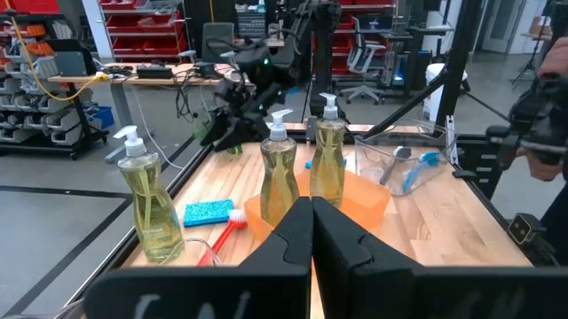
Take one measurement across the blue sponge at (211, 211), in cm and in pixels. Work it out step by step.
True size ≈ 10.1 cm
Opposite edges: (183, 215), (231, 209)
Apparent size = √((231 − 183)² + (215 − 209)²) = 48 px
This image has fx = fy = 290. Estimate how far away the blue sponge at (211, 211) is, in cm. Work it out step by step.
Distance = focal length × true size ÷ apparent size = 290 × 10.1 ÷ 48 = 61.0 cm
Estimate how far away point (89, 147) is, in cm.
288.8
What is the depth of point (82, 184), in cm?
231.8
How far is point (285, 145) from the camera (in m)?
0.464
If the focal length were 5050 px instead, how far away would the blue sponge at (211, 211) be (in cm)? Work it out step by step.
Distance = focal length × true size ÷ apparent size = 5050 × 10.1 ÷ 48 = 1062.6 cm
